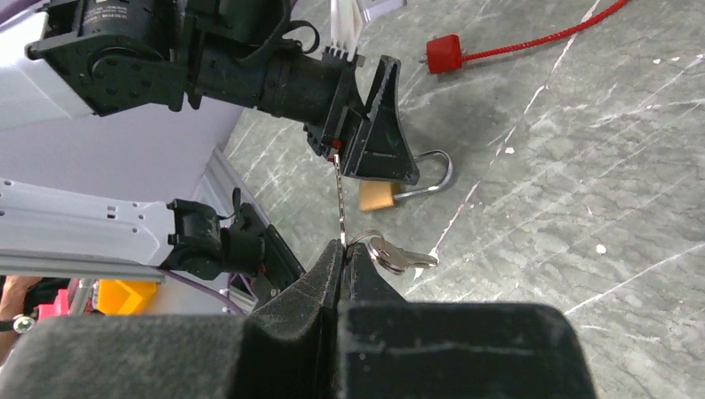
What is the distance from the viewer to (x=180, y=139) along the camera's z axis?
2.395 ft

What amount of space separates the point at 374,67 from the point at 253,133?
0.932ft

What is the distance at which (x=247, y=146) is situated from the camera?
0.695m

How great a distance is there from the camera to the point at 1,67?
0.804 feet

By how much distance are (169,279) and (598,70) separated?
31.77 inches

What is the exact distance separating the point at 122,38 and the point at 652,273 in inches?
15.01

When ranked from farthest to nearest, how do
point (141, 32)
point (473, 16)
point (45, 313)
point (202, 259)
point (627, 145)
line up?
point (45, 313) > point (202, 259) > point (473, 16) > point (627, 145) > point (141, 32)

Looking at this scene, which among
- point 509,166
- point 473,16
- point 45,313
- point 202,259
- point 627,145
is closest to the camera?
point 627,145

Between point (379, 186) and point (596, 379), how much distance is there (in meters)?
0.259

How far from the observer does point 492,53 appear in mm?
369

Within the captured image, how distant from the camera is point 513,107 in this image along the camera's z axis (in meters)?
0.350

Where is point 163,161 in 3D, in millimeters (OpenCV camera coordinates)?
(-356, -72, 734)

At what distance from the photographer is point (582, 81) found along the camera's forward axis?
1.022 ft

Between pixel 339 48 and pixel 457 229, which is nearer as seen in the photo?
pixel 339 48

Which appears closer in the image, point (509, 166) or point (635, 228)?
point (635, 228)

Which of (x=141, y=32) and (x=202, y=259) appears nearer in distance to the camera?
(x=141, y=32)

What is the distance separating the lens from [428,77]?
0.430 m

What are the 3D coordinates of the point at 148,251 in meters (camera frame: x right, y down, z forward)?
(-0.234, 0.060, 0.447)

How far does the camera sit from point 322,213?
51.0cm

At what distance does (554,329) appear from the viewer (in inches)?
1.29

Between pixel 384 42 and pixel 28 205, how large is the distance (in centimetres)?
42.4

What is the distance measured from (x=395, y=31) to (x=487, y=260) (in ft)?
1.020

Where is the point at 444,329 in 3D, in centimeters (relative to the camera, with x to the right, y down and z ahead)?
(0.8, 1.1, 3.3)
